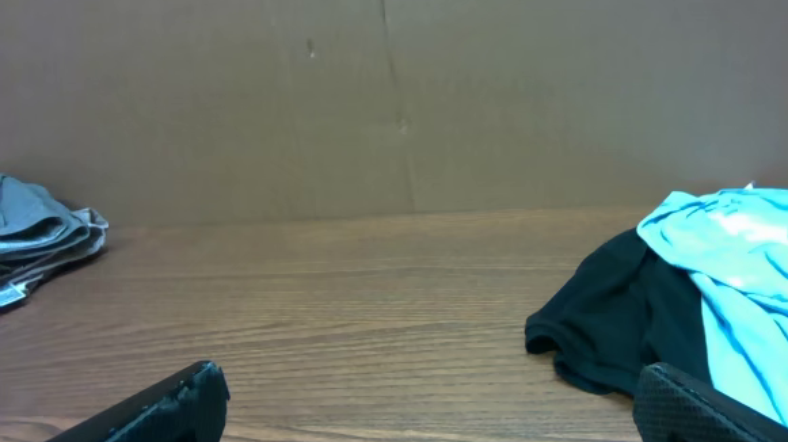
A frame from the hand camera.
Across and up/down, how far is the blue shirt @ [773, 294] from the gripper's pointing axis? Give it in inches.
10.5 inches to the right; 4.7 inches down
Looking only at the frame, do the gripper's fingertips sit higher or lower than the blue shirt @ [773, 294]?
lower
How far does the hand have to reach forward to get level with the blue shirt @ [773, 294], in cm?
21.8 centimeters
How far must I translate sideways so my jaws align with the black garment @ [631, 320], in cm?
16.3 centimeters to the right
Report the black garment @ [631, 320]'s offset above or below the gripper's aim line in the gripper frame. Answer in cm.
14.9 centimeters down
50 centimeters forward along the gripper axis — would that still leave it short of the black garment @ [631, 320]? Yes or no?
no
